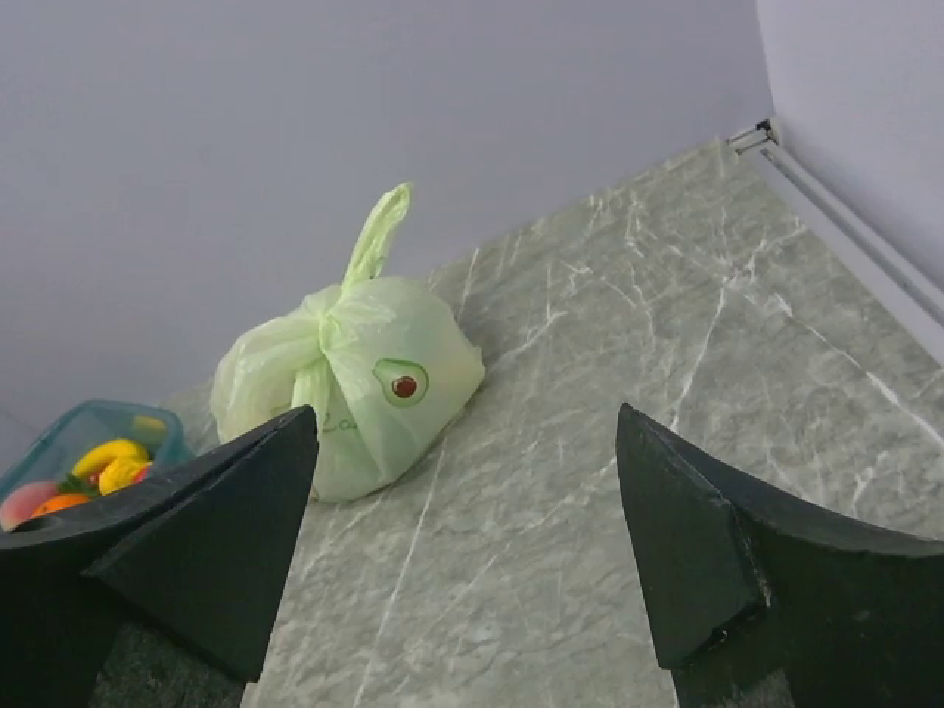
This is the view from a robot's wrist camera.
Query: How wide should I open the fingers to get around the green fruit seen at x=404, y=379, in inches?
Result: 1.7 in
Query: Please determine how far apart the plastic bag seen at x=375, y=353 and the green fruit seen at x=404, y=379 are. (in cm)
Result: 3.6 cm
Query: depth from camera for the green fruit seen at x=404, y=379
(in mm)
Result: 520 mm
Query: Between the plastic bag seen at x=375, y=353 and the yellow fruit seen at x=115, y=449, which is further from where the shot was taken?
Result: The yellow fruit
